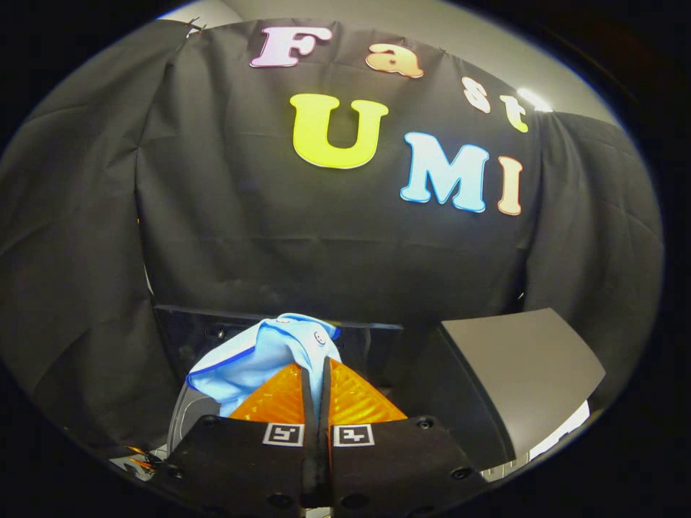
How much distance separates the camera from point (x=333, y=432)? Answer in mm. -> 59
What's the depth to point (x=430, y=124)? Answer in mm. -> 695
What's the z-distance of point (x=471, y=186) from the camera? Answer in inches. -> 31.3
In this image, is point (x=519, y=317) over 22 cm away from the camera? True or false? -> True
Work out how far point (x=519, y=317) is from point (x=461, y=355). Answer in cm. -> 19.6
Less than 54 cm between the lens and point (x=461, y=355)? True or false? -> True
